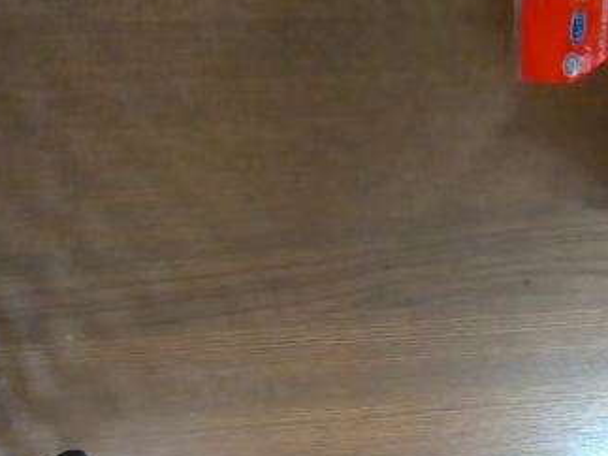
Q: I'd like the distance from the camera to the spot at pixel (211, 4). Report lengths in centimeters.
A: 30.0 cm
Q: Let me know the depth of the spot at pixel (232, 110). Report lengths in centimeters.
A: 30.7 cm
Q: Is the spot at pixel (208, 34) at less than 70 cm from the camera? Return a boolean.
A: true
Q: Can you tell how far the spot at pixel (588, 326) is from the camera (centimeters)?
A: 31.6 cm
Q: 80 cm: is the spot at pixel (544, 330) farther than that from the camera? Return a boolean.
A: false
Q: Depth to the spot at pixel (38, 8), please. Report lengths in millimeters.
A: 305 mm
